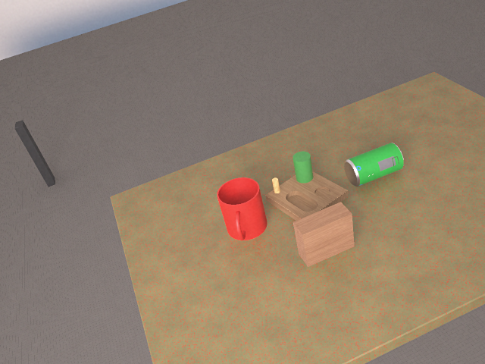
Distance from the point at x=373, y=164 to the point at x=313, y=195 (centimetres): 15.1
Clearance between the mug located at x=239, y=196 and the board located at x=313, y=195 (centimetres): 3.8
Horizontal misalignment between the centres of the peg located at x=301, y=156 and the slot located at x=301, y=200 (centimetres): 8.3
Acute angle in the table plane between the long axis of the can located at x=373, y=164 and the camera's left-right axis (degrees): 20
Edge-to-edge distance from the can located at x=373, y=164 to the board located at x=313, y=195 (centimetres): 2.7
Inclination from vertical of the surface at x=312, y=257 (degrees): 0
